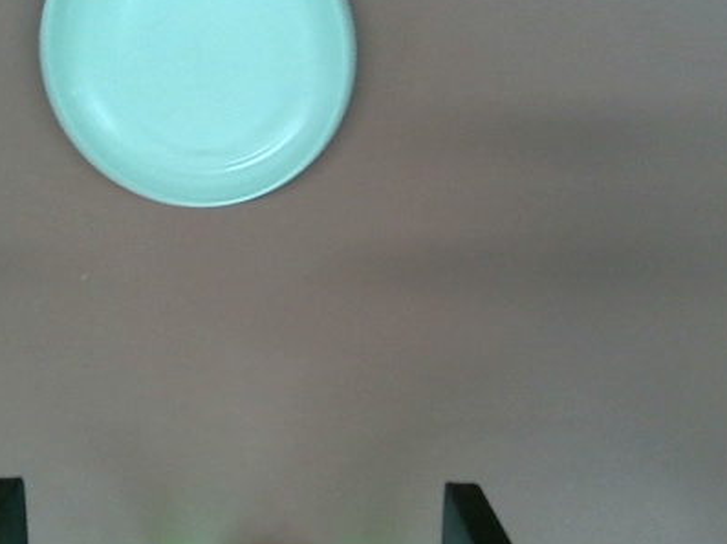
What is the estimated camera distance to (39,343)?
0.545m

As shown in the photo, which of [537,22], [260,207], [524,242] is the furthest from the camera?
[524,242]

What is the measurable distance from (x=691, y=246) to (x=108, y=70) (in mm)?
448

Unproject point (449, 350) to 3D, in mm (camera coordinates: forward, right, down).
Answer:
(586, 68, 63)

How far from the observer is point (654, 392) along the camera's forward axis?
624 mm

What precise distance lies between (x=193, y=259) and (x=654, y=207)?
0.347 meters

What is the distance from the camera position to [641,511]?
68.2cm

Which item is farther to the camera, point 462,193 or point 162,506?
point 162,506

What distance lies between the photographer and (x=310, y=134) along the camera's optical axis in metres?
0.479

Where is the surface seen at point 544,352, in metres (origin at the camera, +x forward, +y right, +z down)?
(0.595, 0.145, 0.065)

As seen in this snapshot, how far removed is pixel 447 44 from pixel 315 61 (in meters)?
0.090

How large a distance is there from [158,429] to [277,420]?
101mm

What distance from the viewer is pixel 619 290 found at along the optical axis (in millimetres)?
577

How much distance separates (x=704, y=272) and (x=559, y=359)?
12.9cm

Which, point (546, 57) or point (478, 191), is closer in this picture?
point (546, 57)

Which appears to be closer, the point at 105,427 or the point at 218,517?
the point at 105,427

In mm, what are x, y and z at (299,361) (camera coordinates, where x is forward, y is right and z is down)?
(576, -53, 72)

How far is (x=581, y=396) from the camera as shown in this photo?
618 mm

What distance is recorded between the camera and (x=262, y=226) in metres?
0.522

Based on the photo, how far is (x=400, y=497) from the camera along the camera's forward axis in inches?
25.52

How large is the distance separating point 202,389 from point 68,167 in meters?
0.209

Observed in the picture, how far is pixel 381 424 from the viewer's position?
0.611 m

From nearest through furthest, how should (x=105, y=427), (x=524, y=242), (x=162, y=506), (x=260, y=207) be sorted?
(x=260, y=207) < (x=524, y=242) < (x=105, y=427) < (x=162, y=506)
